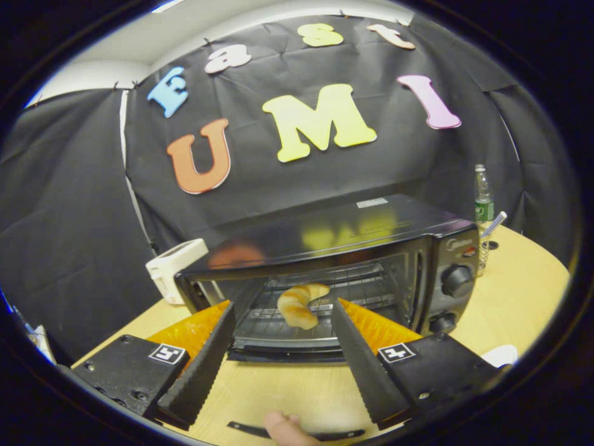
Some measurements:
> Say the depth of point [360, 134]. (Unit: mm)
610 millimeters.
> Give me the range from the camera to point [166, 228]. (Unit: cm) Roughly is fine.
81 centimeters.
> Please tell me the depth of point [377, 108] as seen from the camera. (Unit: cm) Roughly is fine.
57 centimeters.
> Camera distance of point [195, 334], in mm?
85 millimeters.
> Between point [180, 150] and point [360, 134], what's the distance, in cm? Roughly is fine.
75 centimeters.
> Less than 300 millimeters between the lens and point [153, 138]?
No.
